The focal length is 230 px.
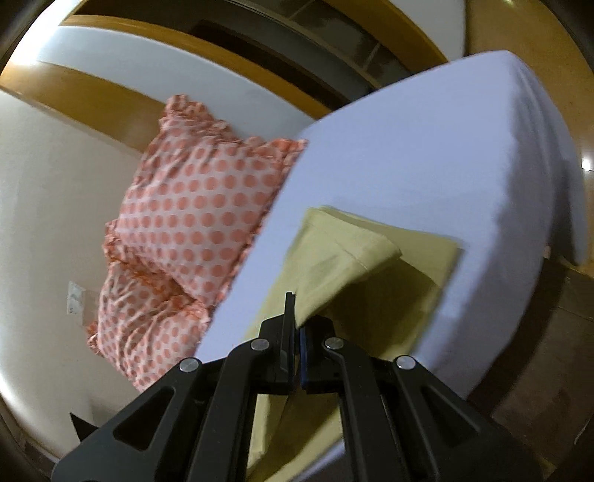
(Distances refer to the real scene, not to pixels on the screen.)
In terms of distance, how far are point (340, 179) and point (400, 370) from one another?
0.759 ft

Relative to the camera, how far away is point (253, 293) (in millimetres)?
336

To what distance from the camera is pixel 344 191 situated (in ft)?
0.786

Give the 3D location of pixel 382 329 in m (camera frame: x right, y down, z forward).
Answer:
(0.050, 0.051, 0.120)

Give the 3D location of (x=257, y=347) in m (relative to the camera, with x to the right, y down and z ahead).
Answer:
(-0.015, 0.039, 0.077)

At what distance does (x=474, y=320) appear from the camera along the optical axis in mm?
79

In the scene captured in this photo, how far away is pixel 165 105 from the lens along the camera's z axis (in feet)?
1.670

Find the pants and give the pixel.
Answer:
(334,267)

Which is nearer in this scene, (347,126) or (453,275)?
(453,275)

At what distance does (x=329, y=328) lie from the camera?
0.300 feet

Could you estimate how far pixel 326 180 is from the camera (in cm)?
28.9

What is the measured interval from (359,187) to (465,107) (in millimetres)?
132

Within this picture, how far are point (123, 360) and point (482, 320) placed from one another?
0.864 metres

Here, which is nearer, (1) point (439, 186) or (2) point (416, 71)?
(1) point (439, 186)

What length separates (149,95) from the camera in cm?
48.1

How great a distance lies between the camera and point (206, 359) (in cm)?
40.4

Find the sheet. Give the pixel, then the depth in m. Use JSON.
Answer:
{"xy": [426, 156], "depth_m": 0.152}

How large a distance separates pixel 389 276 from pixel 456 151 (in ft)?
0.340

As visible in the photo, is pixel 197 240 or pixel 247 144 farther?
pixel 247 144
